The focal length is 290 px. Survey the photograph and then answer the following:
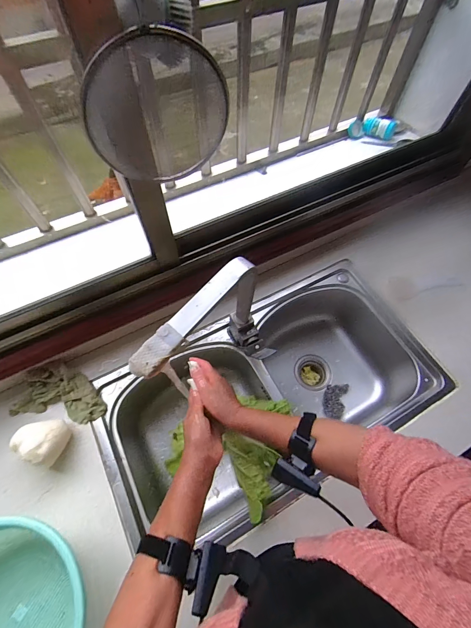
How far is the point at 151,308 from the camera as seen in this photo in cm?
70.7

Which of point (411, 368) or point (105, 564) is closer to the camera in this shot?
point (105, 564)

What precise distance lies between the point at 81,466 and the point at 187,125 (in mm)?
759

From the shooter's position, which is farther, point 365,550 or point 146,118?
point 146,118

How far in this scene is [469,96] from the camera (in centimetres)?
74.1

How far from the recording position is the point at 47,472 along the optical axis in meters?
0.582

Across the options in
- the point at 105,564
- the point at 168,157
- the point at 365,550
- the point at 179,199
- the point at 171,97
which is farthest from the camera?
the point at 179,199

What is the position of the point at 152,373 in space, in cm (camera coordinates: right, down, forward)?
(-9.9, 7.1, 34.5)

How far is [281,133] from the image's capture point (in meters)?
0.798

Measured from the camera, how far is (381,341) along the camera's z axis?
2.609ft

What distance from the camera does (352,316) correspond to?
88.4 cm

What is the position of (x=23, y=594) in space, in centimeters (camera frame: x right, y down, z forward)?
(-35.6, 47.2, 48.9)

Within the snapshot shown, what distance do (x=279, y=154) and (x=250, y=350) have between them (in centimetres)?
57.5

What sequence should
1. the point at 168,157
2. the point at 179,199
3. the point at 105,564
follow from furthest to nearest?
the point at 179,199 → the point at 168,157 → the point at 105,564

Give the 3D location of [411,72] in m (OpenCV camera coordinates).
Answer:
(0.493, -0.677, 0.815)

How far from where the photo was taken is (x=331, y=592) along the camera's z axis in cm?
23.9

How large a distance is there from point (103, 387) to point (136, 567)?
40.0 cm

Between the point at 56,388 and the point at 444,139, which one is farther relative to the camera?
the point at 444,139

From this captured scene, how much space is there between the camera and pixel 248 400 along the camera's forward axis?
2.062 feet

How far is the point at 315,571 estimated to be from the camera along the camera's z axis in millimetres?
276

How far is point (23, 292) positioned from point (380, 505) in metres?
0.819

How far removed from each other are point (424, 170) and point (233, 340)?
0.776 m

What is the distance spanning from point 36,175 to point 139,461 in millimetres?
759
